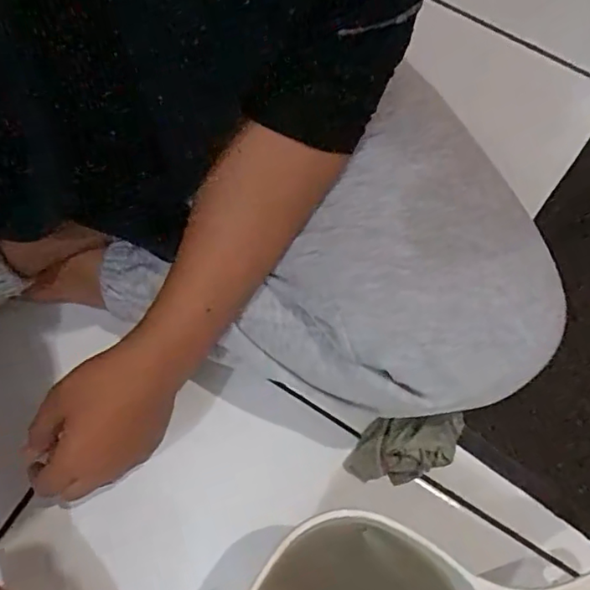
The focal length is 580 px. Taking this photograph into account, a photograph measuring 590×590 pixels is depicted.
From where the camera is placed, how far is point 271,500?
440 mm

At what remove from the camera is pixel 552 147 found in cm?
52.7

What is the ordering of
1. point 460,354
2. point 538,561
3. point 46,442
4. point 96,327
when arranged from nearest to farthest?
point 460,354 → point 46,442 → point 538,561 → point 96,327

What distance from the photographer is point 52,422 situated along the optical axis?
36.5 cm

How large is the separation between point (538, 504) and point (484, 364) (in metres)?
0.18

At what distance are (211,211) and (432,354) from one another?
15.0cm

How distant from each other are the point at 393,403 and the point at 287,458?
12.4 cm

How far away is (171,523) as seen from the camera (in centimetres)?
43.9

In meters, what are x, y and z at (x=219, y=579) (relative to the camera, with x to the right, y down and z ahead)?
(-0.055, 0.208, 0.423)

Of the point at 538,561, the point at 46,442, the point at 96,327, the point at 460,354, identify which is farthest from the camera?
the point at 96,327

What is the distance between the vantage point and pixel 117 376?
35.4cm

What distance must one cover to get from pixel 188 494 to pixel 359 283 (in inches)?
9.04

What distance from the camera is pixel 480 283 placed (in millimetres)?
329

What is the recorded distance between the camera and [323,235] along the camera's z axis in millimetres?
342

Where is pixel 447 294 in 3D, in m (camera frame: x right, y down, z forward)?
(0.086, 0.000, 0.326)

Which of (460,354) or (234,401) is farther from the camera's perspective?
(234,401)

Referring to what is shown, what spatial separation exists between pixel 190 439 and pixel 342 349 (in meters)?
0.18

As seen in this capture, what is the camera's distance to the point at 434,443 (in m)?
0.43

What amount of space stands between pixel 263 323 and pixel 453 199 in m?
0.14

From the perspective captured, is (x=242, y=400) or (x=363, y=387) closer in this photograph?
(x=363, y=387)

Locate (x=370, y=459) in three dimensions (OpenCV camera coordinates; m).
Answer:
(0.056, 0.122, 0.430)

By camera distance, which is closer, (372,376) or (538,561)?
(372,376)

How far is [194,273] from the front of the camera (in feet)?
1.12
